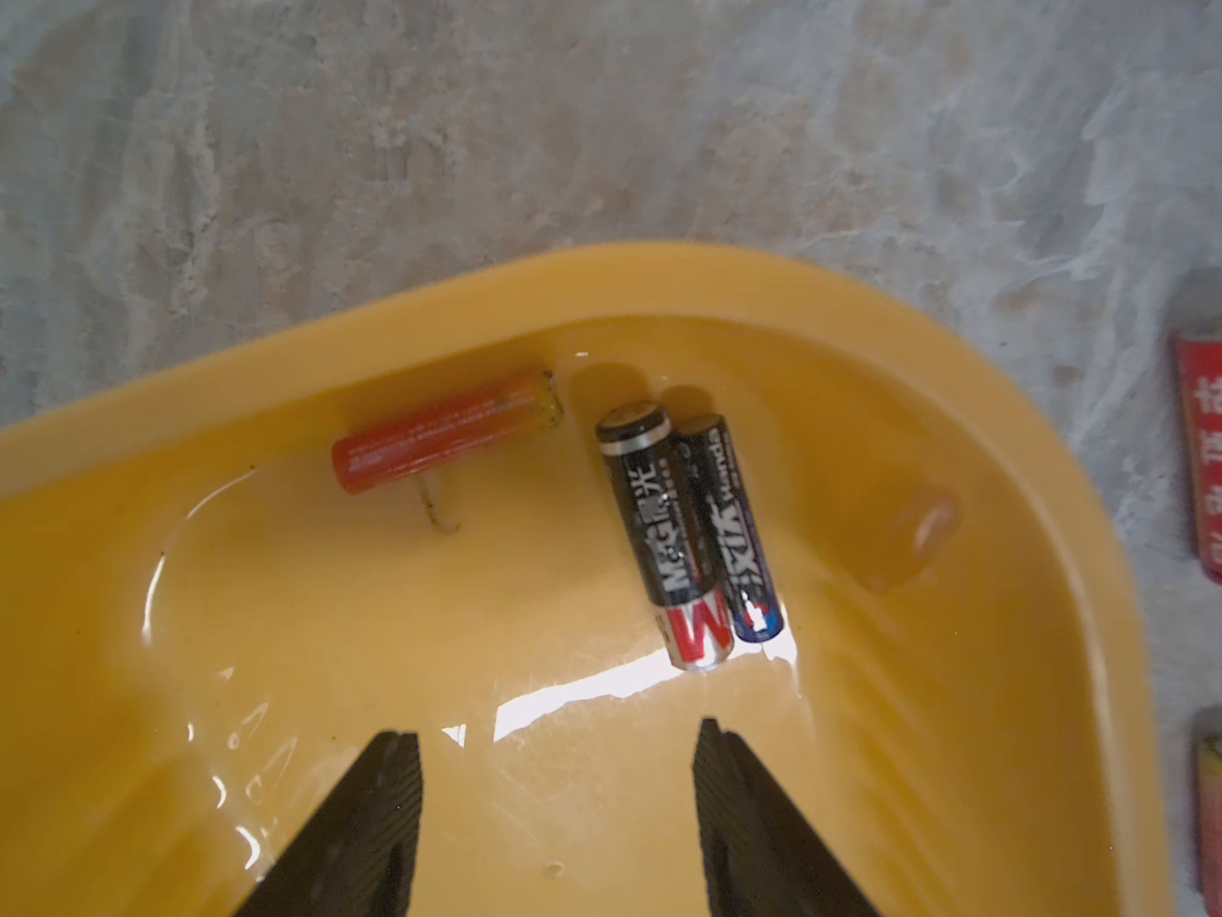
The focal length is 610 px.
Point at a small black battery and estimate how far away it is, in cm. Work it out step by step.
Location: (649, 480)
Edge pixels: (624, 406), (712, 665)
Apparent size = sqrt((712 - 624)^2 + (665 - 406)^2) = 274 px
Real size ≈ 5.1 cm
Depth = focal length * real size / apparent size = 610 * 5.1 / 274 = 11.4 cm
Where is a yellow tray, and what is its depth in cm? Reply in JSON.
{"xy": [89, 678], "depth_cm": 11.3}
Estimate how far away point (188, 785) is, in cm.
12.8
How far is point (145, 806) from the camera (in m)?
0.12
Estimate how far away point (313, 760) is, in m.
0.13
